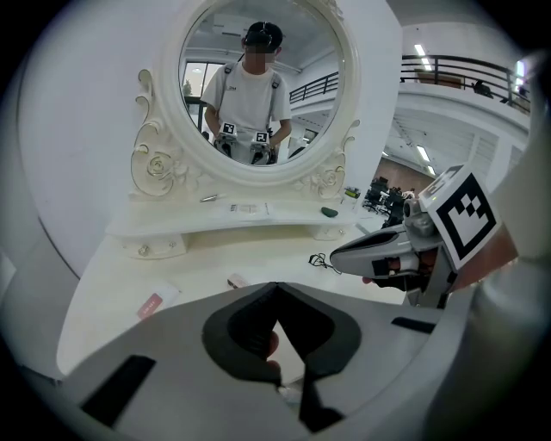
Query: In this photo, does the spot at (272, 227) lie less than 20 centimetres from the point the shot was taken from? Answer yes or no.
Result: no
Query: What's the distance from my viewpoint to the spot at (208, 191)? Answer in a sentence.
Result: It's 32.1 centimetres away.
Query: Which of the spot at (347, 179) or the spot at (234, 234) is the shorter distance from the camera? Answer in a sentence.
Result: The spot at (234, 234) is nearer.
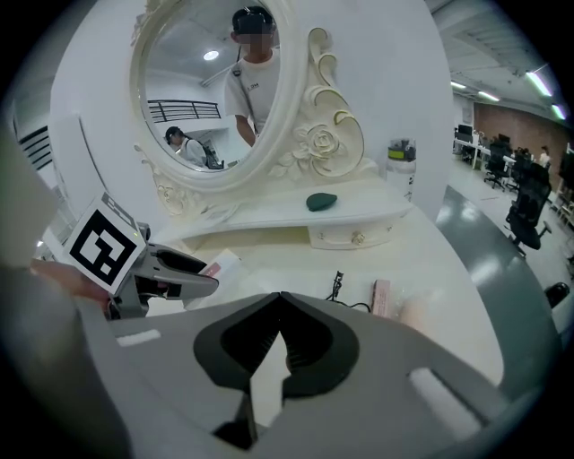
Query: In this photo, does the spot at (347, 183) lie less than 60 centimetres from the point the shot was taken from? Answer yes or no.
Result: yes
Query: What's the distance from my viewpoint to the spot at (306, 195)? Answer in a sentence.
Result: It's 28.2 centimetres away.
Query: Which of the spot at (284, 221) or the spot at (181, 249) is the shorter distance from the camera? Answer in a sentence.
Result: The spot at (284, 221) is nearer.
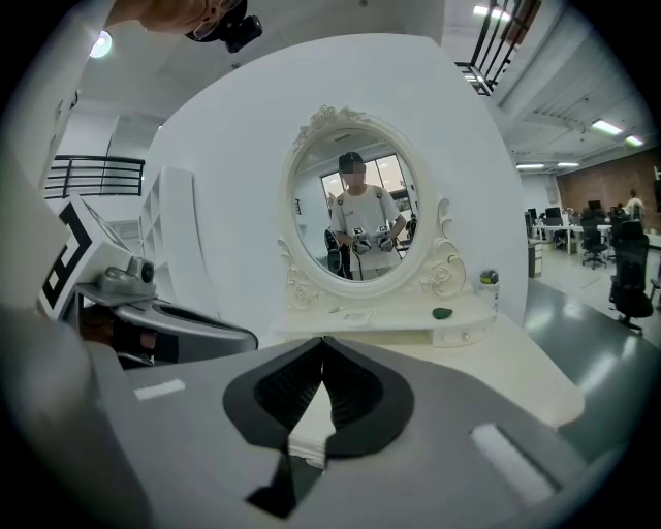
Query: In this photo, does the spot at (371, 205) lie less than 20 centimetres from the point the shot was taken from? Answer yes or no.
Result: no
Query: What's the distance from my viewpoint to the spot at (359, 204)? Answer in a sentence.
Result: It's 53.5 centimetres away.
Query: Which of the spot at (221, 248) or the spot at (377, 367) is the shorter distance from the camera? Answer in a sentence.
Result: The spot at (377, 367) is nearer.
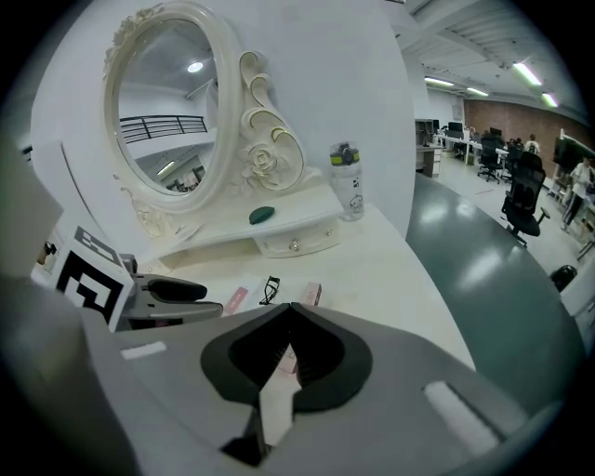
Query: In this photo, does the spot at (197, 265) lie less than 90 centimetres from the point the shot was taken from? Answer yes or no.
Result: yes
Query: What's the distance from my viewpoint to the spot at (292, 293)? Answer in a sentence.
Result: It's 22.5 centimetres away.
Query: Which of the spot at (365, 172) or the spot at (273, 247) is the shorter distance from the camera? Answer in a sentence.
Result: The spot at (273, 247) is nearer.
